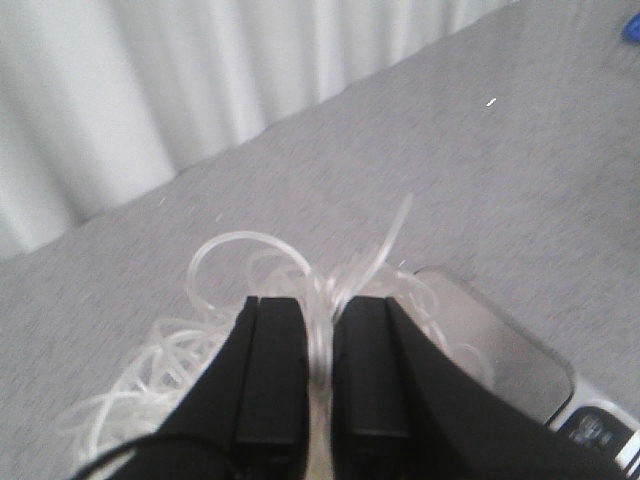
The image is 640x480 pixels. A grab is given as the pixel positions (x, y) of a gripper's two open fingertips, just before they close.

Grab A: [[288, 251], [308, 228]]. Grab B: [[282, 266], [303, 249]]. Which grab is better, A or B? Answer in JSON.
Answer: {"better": "B", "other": "finger_hits_object"}

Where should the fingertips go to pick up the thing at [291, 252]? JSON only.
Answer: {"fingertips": [[283, 268], [309, 253]]}

